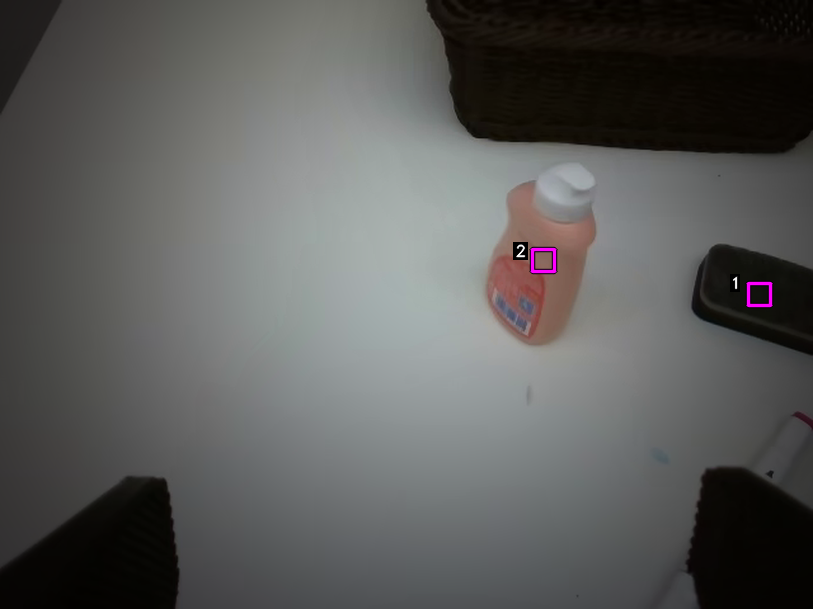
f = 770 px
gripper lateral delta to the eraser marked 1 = 19 cm to the right
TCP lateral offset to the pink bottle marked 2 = 6 cm to the right
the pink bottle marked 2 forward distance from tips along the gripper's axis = 24 cm
